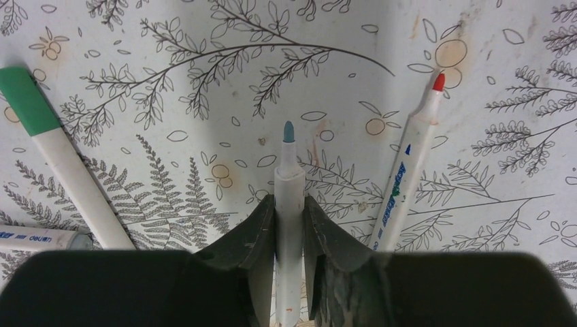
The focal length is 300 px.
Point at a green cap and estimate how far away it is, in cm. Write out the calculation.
Position in the image: (26, 101)
Edge pixels: (13, 108), (39, 92)
Size in pixels = √((39 - 13)² + (108 - 92)²) = 31 px
Real size ≈ 1.3 cm
Distance = focal length · real size / size in pixels = 300 · 1.3 / 31 = 12.6 cm
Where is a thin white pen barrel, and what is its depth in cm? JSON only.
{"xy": [53, 143], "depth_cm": 14.1}
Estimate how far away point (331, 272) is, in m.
0.066
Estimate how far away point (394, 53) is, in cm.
12.3
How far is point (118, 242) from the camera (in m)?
0.161
